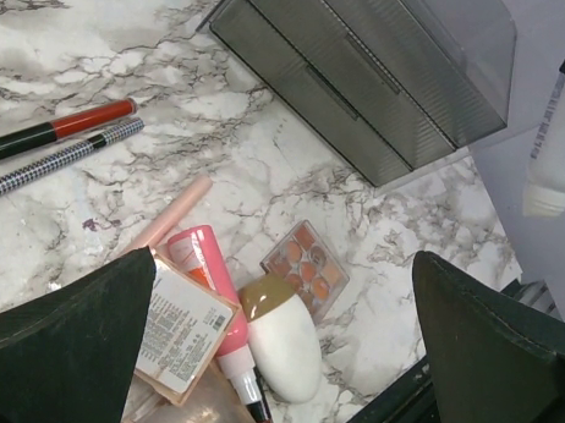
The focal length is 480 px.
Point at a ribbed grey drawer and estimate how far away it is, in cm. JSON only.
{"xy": [239, 25], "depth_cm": 42.2}
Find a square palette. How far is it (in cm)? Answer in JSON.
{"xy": [301, 259], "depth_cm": 41.5}
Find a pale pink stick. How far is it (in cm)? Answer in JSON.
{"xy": [199, 186], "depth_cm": 36.7}
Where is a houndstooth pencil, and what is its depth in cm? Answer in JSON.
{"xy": [121, 131], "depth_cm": 33.9}
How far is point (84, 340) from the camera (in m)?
0.10
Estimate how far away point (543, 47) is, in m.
0.67
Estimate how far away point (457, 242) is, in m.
0.62
